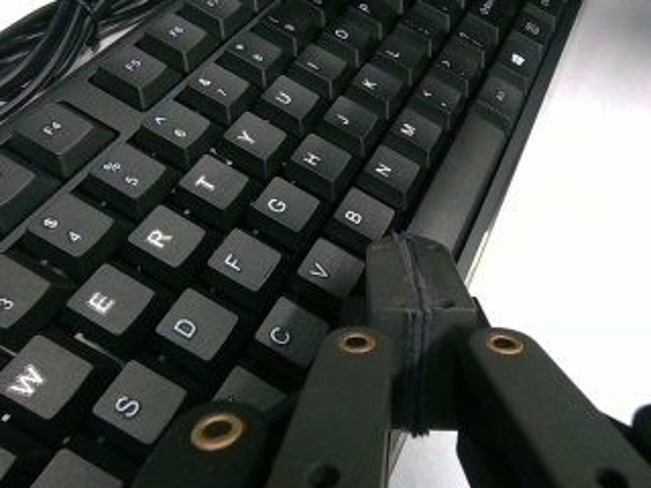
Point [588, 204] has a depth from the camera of 0.16 metres.
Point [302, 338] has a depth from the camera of 0.11 metres.
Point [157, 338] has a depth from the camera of 0.10 metres.
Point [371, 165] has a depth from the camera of 0.13 metres.
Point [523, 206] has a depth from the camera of 0.16 metres.
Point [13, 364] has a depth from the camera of 0.09 metres.
